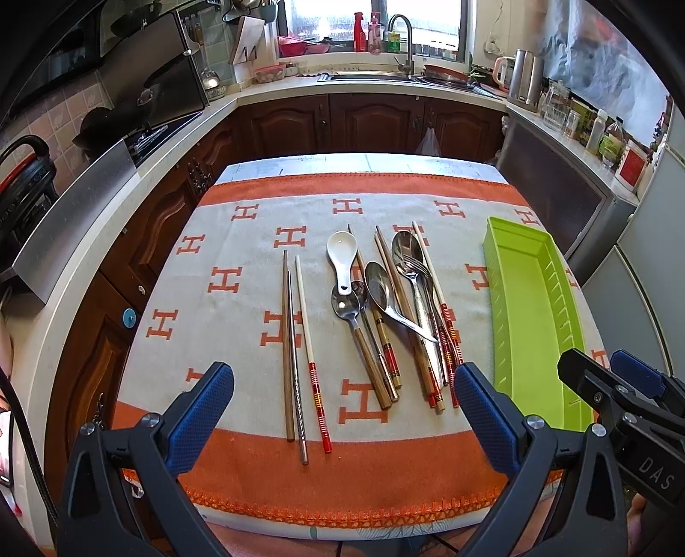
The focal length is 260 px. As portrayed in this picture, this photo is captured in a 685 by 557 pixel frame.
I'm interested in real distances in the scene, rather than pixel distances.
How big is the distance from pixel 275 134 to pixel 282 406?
39.11 inches

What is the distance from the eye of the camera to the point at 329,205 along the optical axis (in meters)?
0.41

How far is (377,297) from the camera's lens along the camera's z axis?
0.939ft

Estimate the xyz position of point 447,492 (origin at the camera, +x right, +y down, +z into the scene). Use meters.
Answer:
(0.097, 0.183, 0.173)

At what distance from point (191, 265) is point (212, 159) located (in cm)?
52.7

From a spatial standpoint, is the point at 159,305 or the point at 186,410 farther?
the point at 159,305

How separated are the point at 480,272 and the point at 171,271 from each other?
1.483ft

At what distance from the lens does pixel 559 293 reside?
26.6 centimetres

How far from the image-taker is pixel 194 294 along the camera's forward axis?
1.040ft

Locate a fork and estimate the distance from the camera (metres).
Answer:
(427,279), 0.306 metres

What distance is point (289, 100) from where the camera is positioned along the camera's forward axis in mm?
774

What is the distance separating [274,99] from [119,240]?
76.2cm

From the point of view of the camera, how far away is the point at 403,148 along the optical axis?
0.94 metres

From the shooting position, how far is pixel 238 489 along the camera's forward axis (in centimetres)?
18.0

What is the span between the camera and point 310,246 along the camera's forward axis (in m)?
0.36

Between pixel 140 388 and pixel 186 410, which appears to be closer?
pixel 186 410

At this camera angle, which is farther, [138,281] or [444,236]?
[138,281]

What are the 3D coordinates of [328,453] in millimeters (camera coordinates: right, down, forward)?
(-11, 146, 205)

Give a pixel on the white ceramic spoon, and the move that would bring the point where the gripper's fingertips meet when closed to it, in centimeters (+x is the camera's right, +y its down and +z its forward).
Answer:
[342,256], offset (0.3, -7.8, 20.9)

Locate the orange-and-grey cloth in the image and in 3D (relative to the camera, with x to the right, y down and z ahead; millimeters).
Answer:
(240,342), at (-112, 58, 274)
